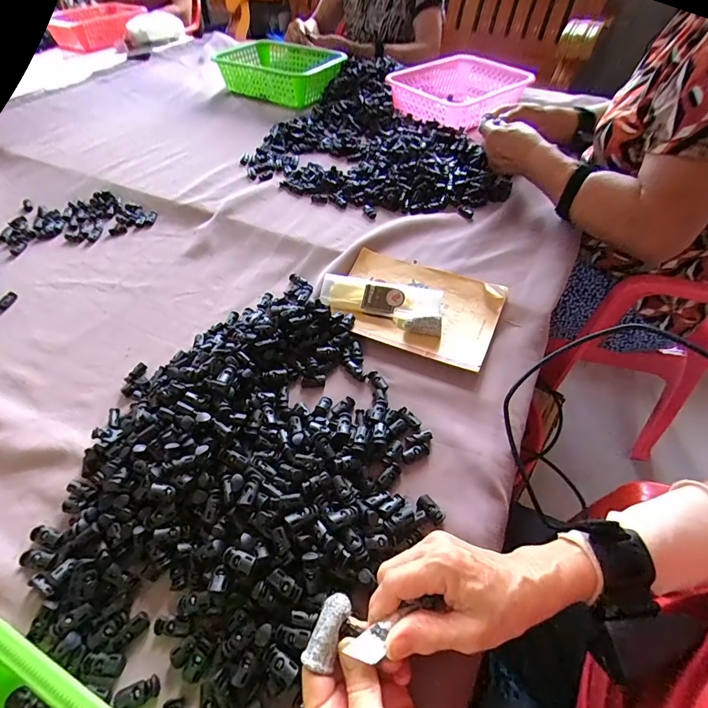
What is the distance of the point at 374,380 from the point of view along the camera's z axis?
454 mm

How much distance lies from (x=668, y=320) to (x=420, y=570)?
2.149ft

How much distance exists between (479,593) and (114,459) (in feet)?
1.08

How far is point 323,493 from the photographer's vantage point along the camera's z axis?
1.118 feet

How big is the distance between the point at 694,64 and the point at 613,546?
0.58 m

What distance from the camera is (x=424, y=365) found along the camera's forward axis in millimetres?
464

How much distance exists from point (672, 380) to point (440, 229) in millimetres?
606

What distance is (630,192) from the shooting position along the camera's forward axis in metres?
0.54

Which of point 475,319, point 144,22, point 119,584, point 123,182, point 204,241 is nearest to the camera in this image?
point 119,584

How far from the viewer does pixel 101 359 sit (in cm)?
48.3

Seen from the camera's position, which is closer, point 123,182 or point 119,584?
point 119,584

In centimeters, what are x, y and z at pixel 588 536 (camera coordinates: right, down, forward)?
(17.2, 13.5, 29.4)

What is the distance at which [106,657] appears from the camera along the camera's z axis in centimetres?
28.7

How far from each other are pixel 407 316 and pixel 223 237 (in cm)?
32.7

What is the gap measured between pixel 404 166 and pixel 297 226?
0.724 ft

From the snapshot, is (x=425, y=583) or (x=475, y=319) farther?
(x=475, y=319)

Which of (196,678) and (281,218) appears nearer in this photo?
(196,678)

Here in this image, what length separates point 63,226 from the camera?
65.6 centimetres

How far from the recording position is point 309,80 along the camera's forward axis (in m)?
0.91

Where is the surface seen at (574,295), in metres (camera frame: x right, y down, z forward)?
(0.386, -0.102, 0.699)

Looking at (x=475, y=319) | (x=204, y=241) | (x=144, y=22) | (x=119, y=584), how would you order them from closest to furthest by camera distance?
(x=119, y=584), (x=475, y=319), (x=204, y=241), (x=144, y=22)

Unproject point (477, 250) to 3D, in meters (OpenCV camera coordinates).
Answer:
(0.182, -0.153, 0.589)

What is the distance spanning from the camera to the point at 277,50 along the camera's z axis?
1.07 m
